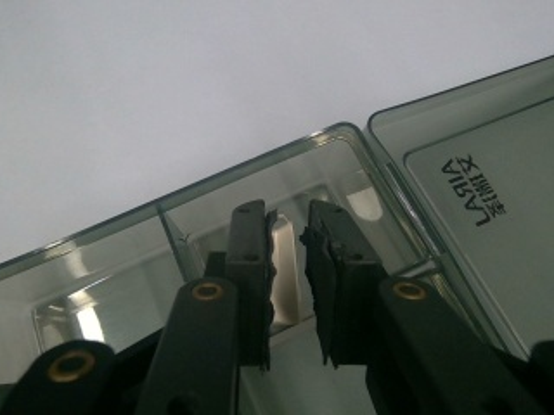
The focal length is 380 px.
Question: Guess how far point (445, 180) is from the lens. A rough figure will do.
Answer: 0.15 meters.

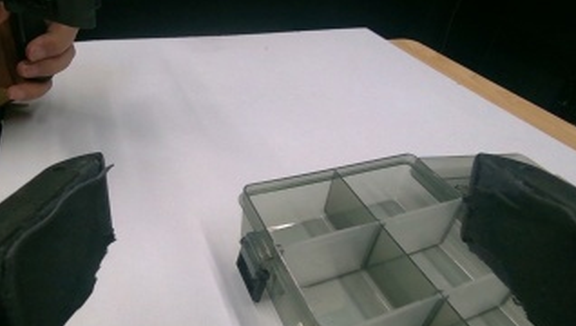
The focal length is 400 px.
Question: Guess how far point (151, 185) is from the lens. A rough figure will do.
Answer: 0.28 meters.

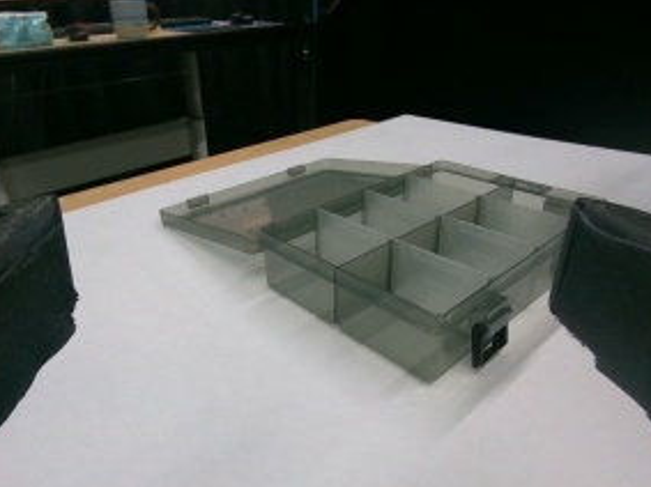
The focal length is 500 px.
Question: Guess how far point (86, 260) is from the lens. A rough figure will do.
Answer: 0.37 meters.

